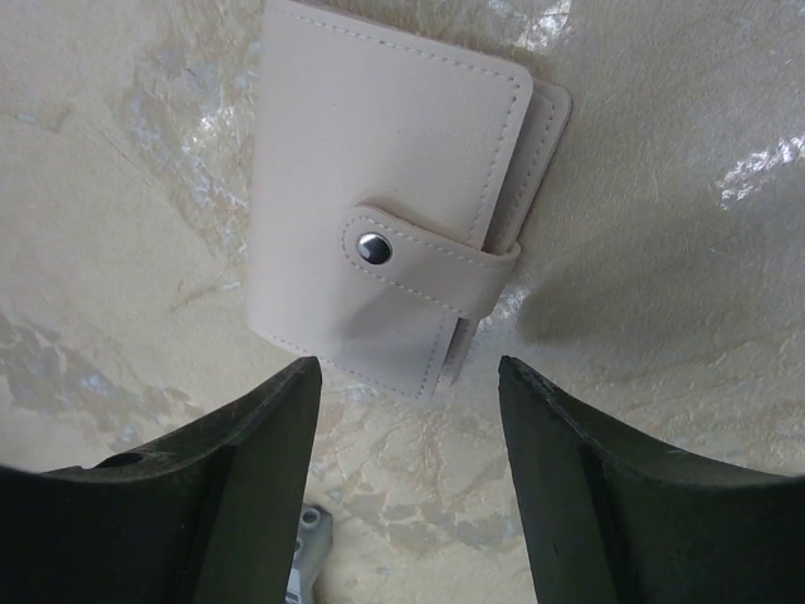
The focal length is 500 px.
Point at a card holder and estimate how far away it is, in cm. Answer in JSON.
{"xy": [404, 145], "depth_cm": 11.9}
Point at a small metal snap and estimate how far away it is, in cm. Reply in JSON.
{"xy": [372, 246], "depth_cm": 13.4}
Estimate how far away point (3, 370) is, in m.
0.293
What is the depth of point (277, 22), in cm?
11.7
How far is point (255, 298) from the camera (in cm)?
16.6
